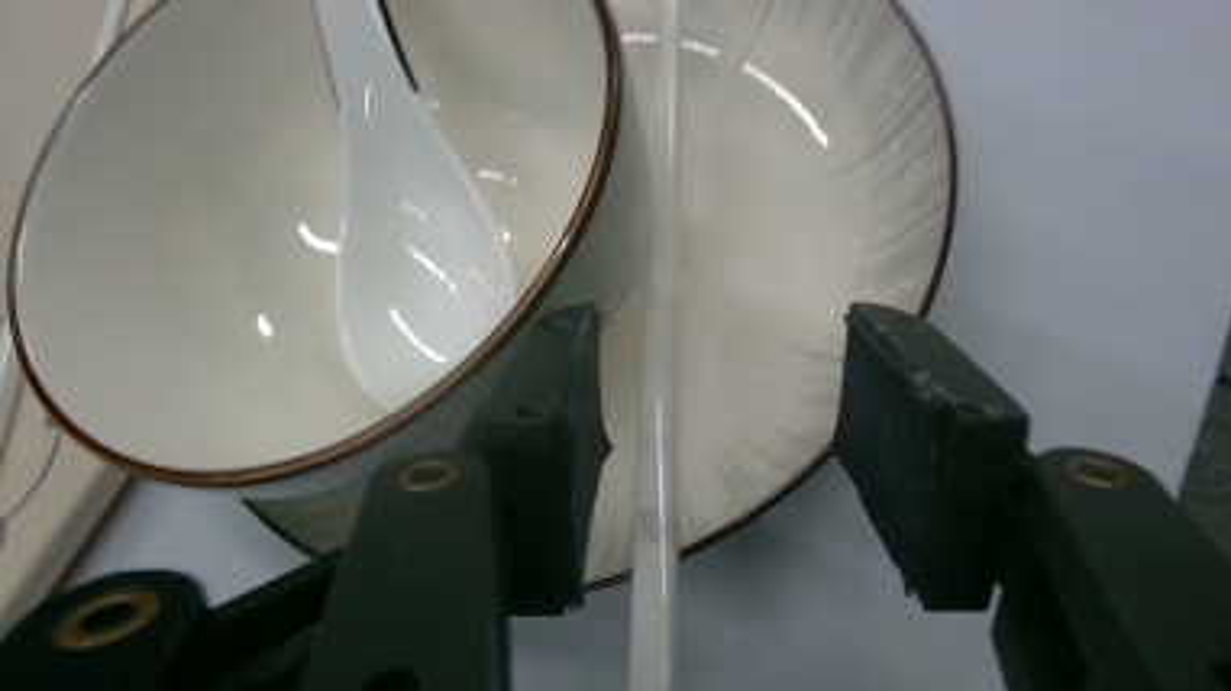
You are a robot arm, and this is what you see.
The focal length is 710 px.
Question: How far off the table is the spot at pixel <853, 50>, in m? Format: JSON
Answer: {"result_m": 0.021}

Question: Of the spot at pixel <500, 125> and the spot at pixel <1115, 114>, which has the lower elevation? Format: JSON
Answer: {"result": "spot at pixel <1115, 114>"}

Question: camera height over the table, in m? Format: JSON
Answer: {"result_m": 0.149}

